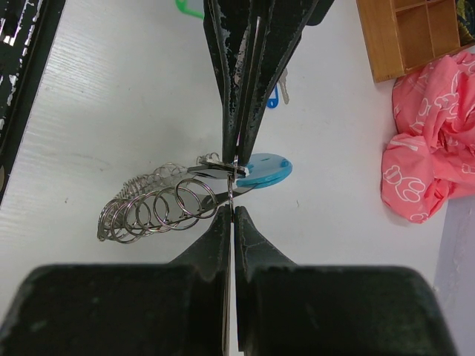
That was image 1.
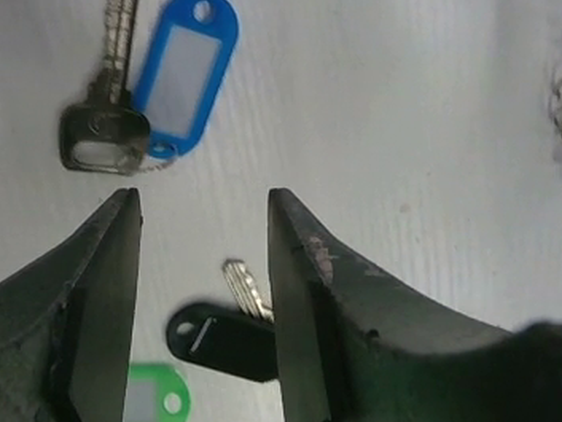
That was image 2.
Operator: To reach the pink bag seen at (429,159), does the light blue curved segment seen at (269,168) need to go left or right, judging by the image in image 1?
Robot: right
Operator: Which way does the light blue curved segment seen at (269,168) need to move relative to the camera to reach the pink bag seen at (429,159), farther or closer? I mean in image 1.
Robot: farther
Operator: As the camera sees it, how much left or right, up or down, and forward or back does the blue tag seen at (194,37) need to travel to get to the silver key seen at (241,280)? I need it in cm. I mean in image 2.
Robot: right: 1.4 centimeters, down: 7.5 centimeters, forward: 3.4 centimeters
